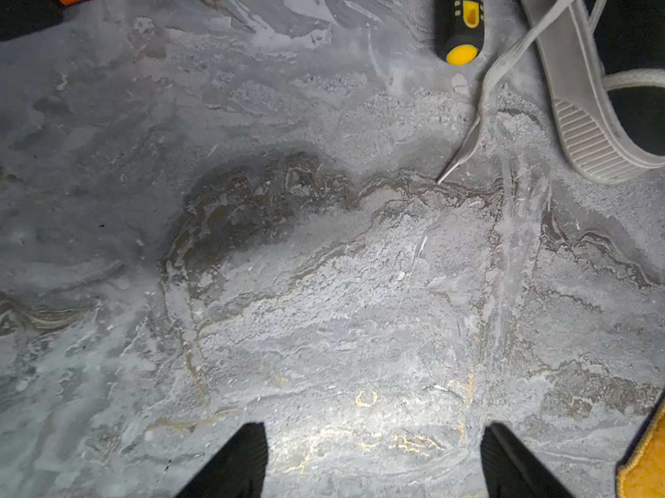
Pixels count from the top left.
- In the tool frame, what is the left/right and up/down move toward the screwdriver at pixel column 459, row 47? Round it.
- 5cm to the right, 11cm up
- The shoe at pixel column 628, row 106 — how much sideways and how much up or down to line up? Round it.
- 16cm to the right, 8cm up
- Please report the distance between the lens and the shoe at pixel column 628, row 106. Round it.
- 20cm
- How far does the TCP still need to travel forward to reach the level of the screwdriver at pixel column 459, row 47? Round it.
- 16cm
